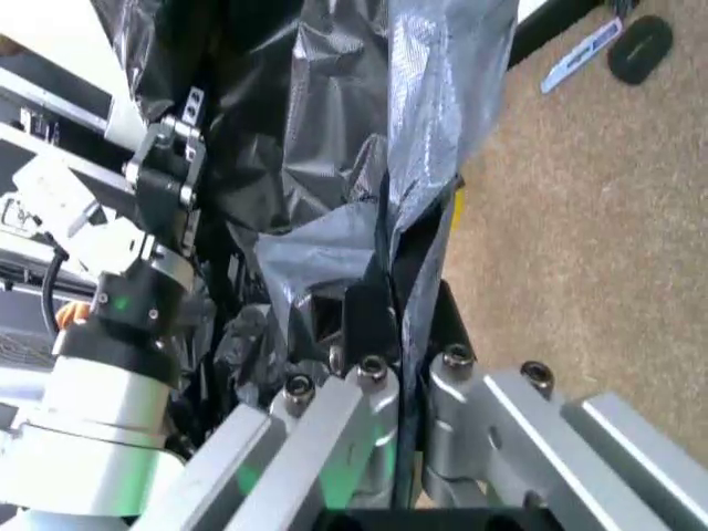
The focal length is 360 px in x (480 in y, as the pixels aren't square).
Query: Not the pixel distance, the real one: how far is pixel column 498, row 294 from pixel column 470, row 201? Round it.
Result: 14 cm
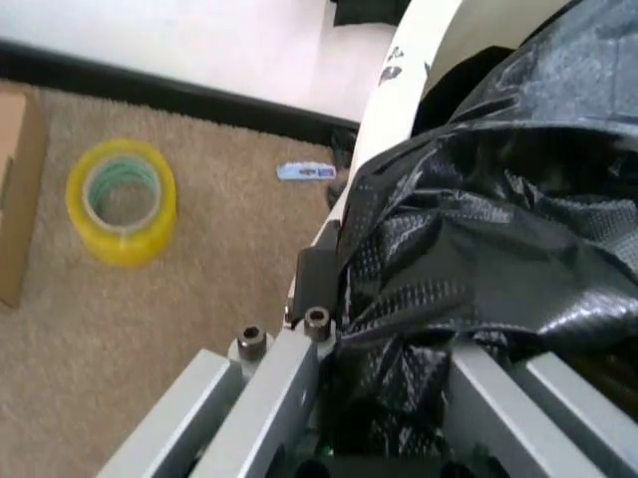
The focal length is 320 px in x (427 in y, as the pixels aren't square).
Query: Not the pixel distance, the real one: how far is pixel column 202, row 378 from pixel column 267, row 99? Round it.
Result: 49 cm
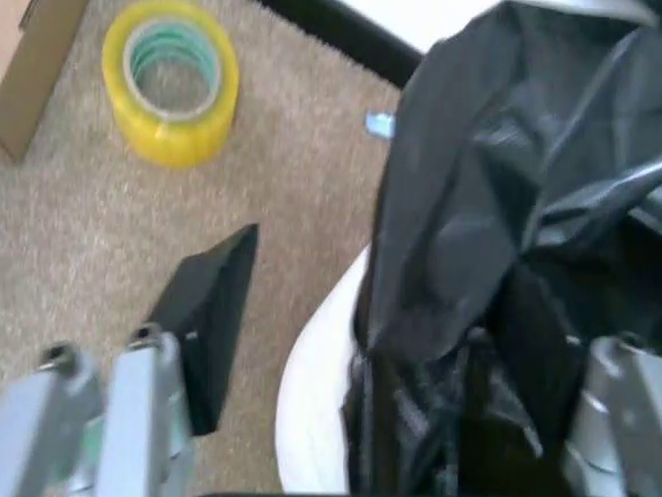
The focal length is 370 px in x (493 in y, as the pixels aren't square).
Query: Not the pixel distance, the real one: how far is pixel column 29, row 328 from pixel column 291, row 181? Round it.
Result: 26 cm
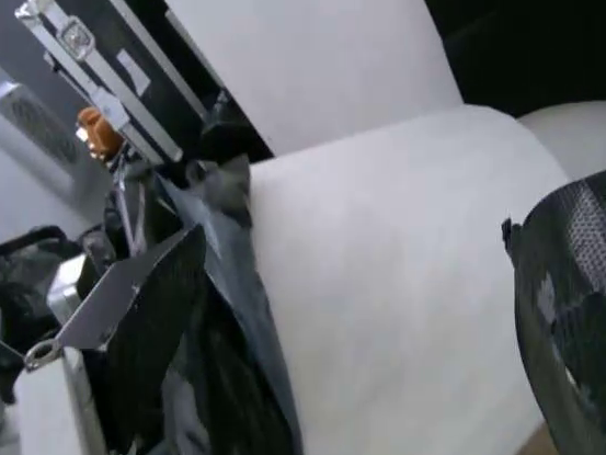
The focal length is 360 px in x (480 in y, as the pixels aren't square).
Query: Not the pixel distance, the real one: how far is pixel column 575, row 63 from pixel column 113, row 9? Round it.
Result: 129 cm
